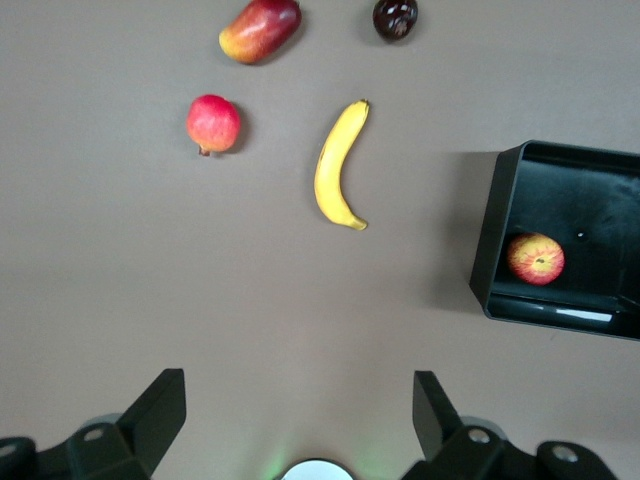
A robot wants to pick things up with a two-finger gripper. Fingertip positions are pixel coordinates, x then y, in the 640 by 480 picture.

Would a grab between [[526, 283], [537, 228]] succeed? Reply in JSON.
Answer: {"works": true}

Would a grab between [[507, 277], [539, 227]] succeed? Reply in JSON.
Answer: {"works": true}

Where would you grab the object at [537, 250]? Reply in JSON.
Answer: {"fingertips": [[514, 282], [547, 229]]}

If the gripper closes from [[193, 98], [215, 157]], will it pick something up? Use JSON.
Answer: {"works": true}

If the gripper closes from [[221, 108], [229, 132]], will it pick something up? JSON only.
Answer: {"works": false, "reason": "too_narrow"}

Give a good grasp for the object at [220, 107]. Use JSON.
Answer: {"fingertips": [[198, 95], [215, 156]]}

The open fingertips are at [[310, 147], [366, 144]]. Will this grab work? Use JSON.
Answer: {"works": true}

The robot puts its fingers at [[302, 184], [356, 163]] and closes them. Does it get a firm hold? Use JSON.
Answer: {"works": true}

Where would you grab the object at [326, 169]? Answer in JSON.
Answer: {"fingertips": [[310, 168], [349, 167]]}

